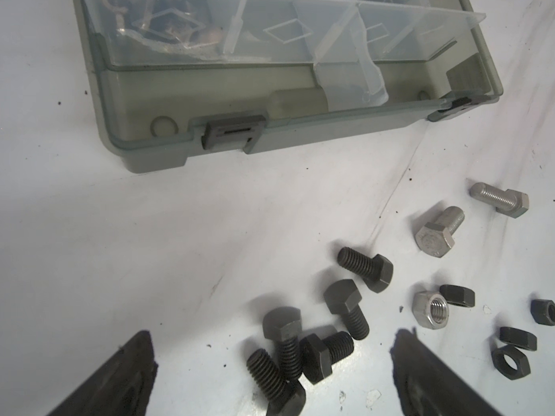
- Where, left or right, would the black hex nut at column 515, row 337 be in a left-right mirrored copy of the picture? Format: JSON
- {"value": "left"}
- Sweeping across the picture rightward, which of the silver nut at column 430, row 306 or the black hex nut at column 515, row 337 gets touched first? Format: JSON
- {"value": "the silver nut"}
